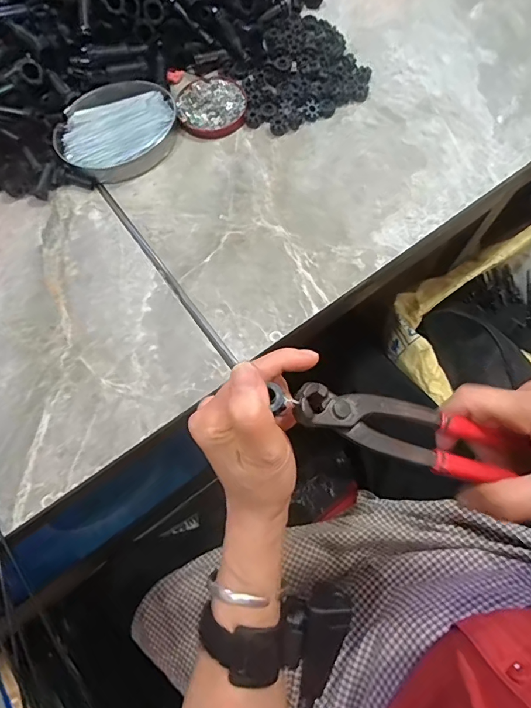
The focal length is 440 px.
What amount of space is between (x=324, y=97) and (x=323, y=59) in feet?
0.184

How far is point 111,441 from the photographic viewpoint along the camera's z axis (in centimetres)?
38.9

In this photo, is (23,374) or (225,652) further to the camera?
(23,374)

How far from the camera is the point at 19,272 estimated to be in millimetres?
449

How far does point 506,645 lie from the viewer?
27.1 cm

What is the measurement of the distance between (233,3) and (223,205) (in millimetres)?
261

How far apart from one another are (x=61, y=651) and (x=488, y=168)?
1.108m

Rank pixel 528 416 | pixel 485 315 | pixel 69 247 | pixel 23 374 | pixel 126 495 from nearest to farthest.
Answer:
1. pixel 528 416
2. pixel 23 374
3. pixel 69 247
4. pixel 485 315
5. pixel 126 495

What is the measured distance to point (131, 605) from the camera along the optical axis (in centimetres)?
62.5

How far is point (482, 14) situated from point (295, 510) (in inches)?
38.40

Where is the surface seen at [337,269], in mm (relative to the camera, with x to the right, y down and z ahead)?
(72, -84, 441)

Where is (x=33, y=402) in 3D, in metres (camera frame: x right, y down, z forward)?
(-0.211, 0.044, 0.403)

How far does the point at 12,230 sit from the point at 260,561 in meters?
0.414

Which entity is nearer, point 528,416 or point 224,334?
point 528,416

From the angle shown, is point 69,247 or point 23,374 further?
point 69,247

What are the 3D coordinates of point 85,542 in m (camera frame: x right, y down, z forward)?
(-0.421, 0.439, 1.036)

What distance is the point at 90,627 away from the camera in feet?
3.012

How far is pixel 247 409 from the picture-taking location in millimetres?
237

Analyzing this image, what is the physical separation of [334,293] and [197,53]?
0.338 meters

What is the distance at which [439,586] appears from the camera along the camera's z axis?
0.455 metres

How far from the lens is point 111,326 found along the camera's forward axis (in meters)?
0.428

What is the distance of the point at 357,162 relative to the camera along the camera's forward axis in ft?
1.598

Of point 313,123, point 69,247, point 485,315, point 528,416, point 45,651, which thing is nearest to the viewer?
point 528,416
